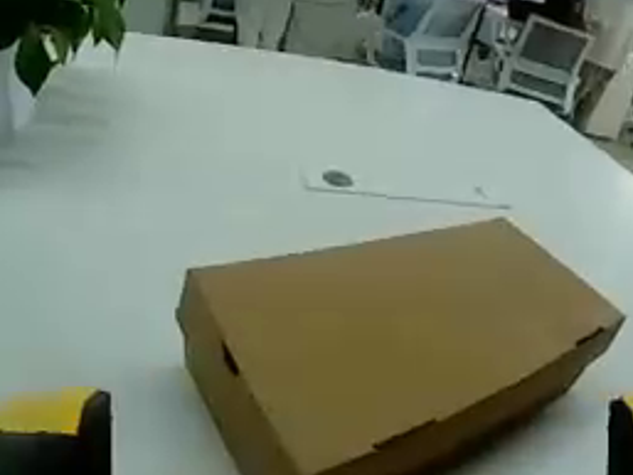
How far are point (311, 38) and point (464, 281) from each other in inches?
113.01

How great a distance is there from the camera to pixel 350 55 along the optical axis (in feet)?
10.13

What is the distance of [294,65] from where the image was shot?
41.56 inches

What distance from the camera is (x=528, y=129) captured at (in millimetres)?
1034

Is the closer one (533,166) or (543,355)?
(543,355)

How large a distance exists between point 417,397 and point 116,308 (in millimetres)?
253

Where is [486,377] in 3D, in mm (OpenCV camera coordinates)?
(99, 86, 292)

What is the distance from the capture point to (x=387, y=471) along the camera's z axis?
0.895 feet

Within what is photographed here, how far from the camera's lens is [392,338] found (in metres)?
0.31

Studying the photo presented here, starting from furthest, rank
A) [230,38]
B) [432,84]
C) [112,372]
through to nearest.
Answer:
[230,38]
[432,84]
[112,372]

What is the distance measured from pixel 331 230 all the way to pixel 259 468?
33.2 centimetres

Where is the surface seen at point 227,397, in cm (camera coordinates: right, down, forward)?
(-5.2, 9.4, 29.2)

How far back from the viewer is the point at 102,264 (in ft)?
1.44

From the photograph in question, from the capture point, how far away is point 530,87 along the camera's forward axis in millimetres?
2670

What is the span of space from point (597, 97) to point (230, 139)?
344.1 cm

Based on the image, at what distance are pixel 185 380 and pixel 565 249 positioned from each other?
0.50 meters

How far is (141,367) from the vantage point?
360 mm

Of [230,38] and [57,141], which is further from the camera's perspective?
[230,38]

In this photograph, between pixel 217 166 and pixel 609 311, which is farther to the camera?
pixel 217 166

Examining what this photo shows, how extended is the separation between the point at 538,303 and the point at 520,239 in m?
0.09

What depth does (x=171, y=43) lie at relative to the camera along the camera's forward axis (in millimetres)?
1023

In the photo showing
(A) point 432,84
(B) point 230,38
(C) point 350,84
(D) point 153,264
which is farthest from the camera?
(B) point 230,38

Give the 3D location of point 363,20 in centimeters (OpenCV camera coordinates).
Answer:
(27.4, -131.1, 295.1)
